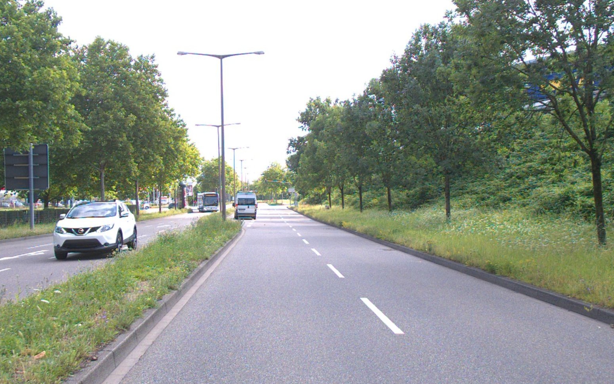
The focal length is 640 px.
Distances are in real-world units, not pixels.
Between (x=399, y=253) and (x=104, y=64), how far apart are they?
41430mm

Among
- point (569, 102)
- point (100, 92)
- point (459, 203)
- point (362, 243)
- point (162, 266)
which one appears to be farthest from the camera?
point (100, 92)

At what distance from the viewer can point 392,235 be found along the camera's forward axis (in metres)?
25.2

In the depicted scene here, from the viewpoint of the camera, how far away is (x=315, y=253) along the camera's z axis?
19591mm

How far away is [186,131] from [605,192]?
54.2 m

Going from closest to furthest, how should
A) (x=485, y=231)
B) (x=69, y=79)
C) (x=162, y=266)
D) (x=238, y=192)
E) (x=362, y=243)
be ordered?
(x=162, y=266) → (x=485, y=231) → (x=362, y=243) → (x=69, y=79) → (x=238, y=192)

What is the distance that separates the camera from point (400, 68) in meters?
32.2

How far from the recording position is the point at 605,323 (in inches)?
345

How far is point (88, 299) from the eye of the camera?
300 inches

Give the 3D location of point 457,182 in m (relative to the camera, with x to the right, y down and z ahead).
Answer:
(11.04, -0.63, 47.12)

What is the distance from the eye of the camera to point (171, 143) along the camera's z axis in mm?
70576

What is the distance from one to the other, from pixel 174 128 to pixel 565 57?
45922 mm

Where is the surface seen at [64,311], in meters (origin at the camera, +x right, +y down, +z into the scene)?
(-2.35, 1.10, 6.06)

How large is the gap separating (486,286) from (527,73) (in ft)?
24.4

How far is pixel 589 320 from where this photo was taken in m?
8.91

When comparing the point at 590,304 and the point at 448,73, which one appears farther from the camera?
the point at 448,73

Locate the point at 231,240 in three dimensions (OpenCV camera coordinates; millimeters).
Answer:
(-2859, 1753, 23993)

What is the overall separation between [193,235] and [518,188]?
20.0 metres

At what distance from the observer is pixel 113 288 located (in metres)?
9.26

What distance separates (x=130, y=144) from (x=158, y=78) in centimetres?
750

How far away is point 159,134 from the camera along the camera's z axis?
59.4m

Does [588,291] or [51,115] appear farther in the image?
[51,115]

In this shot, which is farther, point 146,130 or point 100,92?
point 146,130
